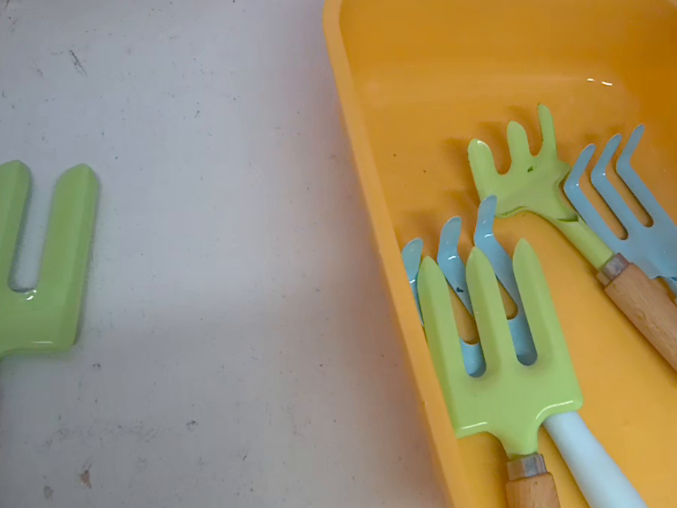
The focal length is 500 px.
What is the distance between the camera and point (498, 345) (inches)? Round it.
Around 9in

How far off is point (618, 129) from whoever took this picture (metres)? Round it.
Around 0.33m

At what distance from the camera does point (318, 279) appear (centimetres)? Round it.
Around 26cm

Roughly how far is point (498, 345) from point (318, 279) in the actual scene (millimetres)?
Around 97mm

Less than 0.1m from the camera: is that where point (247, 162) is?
No

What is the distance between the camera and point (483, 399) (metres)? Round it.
Around 0.22m

